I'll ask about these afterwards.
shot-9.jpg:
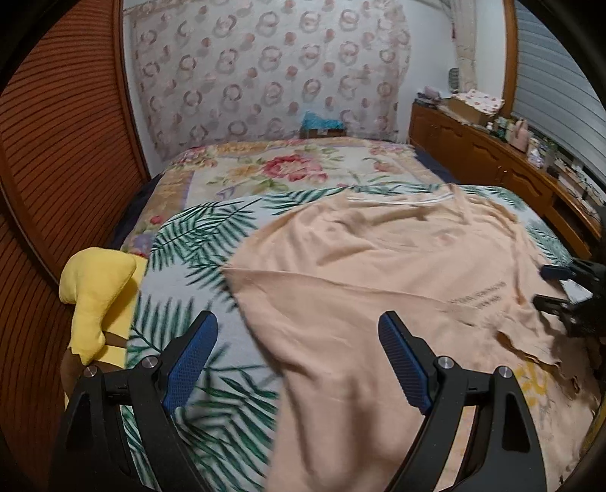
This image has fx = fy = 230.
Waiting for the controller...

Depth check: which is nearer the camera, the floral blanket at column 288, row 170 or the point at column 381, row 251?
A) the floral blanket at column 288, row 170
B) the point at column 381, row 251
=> B
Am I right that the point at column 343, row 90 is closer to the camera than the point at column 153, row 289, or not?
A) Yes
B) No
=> B
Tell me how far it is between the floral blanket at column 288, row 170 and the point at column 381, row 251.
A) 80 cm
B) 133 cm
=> A
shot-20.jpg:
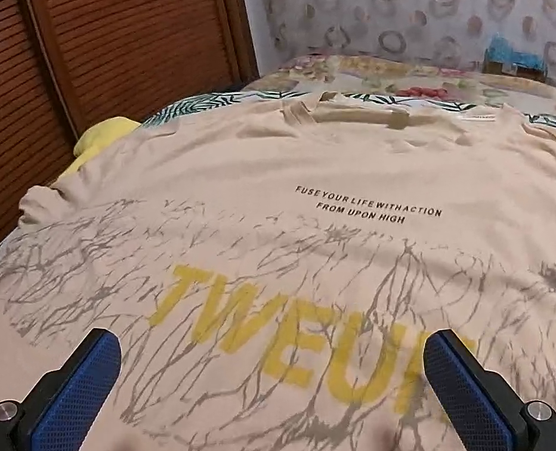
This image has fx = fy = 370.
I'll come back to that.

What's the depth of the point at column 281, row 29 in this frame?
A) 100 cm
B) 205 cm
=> B
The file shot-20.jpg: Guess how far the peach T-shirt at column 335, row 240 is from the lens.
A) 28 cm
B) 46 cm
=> A
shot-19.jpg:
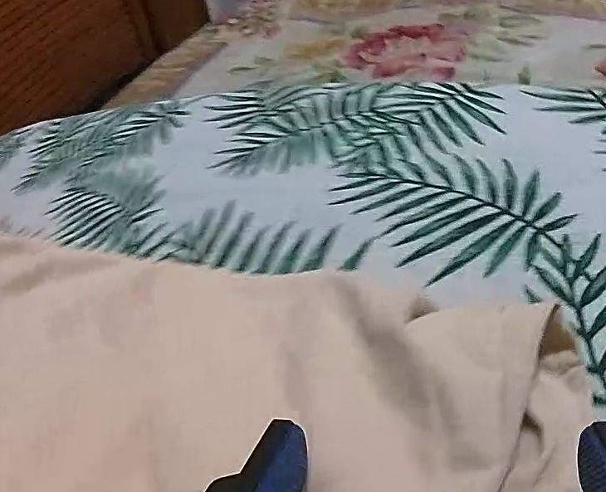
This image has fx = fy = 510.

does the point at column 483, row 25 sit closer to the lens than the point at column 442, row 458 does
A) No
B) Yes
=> A
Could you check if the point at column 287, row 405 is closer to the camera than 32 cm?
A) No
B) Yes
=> B
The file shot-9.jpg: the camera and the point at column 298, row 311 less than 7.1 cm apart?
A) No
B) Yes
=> A
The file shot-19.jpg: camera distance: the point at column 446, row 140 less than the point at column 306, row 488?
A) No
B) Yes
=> A
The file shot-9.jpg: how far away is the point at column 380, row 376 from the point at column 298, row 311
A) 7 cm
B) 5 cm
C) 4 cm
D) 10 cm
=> A
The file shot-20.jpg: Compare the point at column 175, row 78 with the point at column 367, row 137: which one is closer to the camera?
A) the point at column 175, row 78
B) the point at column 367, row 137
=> B
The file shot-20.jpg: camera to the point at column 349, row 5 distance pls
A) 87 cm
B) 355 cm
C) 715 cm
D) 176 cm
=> D
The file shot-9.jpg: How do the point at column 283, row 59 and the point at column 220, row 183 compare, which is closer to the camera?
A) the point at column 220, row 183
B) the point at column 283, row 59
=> A
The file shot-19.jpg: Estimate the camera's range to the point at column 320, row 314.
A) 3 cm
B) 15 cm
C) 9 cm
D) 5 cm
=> B
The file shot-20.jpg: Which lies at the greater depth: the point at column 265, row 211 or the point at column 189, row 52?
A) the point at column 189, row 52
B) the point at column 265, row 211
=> A
